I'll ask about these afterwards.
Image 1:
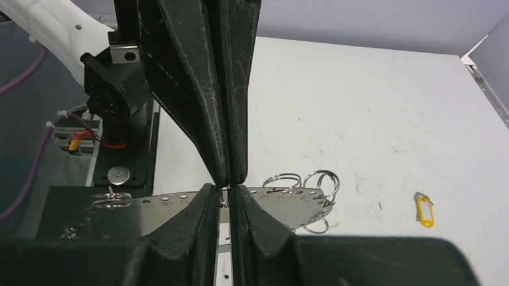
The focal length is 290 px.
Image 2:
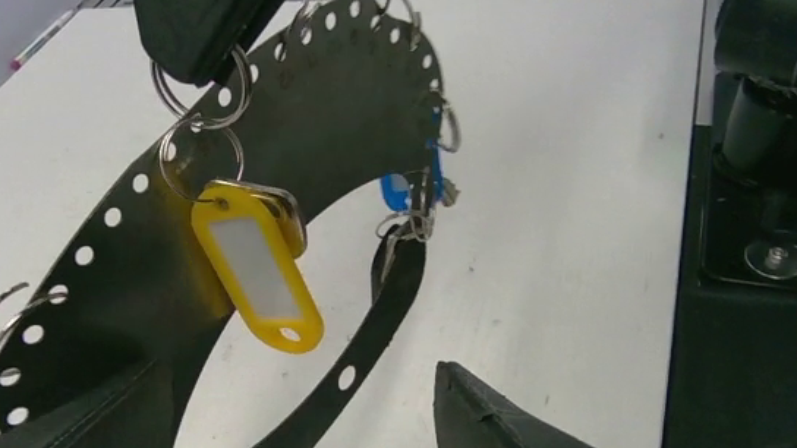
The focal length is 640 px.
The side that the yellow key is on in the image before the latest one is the right.
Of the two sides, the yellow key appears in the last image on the left.
